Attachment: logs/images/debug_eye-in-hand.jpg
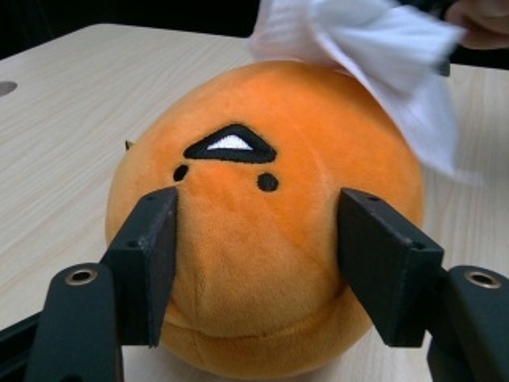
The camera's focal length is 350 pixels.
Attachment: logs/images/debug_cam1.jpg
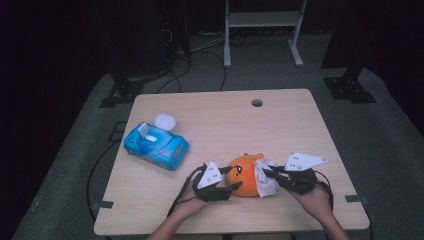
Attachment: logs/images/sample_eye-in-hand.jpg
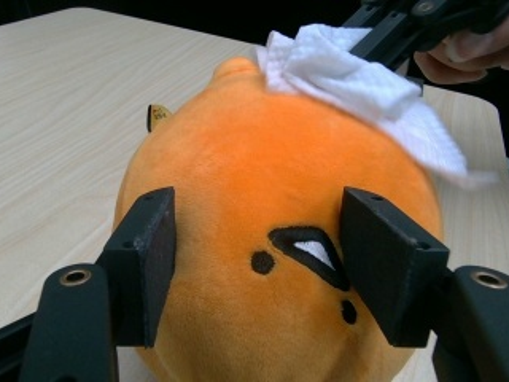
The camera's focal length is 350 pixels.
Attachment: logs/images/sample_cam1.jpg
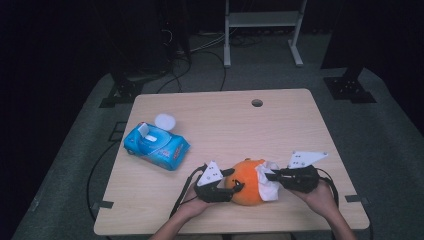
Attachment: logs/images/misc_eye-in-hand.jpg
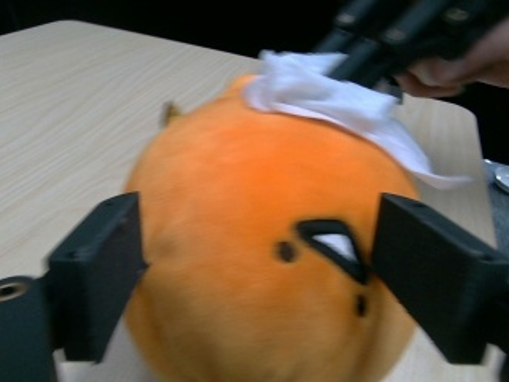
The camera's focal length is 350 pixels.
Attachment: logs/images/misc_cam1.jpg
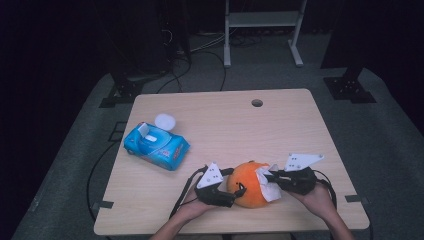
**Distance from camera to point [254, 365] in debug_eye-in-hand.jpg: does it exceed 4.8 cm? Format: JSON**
{"result": true}

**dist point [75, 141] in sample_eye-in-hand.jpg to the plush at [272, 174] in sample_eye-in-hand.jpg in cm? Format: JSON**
{"result_cm": 21.7}

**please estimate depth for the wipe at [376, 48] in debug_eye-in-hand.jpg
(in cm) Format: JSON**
{"result_cm": 12.5}

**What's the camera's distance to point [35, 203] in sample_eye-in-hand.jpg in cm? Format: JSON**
{"result_cm": 20.3}

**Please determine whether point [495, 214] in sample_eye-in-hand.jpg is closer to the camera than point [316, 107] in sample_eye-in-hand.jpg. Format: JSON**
{"result": false}

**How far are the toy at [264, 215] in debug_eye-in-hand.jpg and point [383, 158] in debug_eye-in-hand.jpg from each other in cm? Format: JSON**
{"result_cm": 4.3}

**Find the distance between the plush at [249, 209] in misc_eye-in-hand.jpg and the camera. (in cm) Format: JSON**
{"result_cm": 9.0}

